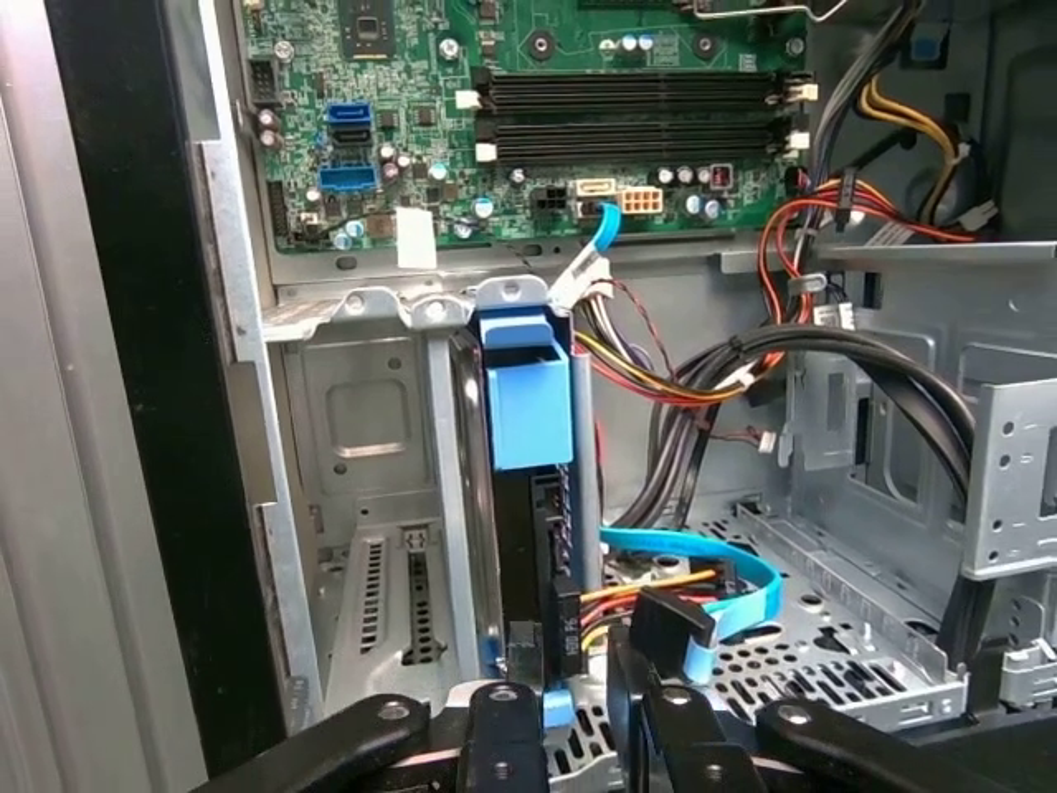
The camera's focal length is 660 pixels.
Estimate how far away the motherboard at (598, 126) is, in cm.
28.3
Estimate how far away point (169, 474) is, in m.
0.13
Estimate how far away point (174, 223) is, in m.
0.12
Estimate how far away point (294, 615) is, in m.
0.15
